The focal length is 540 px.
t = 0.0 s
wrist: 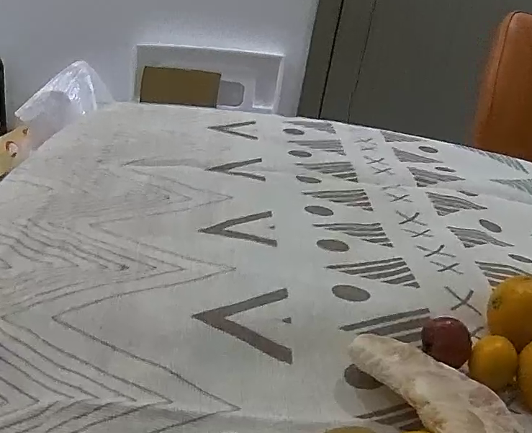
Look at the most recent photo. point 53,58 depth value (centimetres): 163.2
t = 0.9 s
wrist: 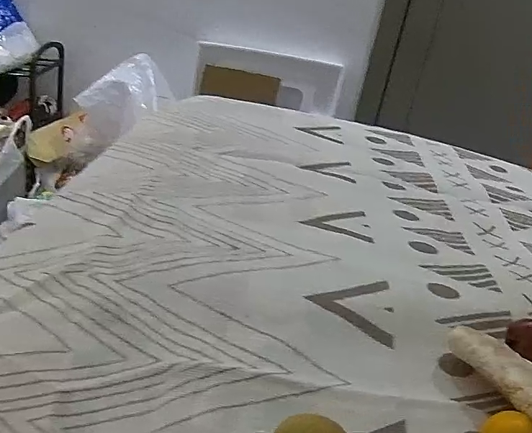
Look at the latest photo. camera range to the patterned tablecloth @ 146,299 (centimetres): 23.5
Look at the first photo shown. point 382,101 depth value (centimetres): 170.1
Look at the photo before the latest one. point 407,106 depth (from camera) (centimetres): 170.4
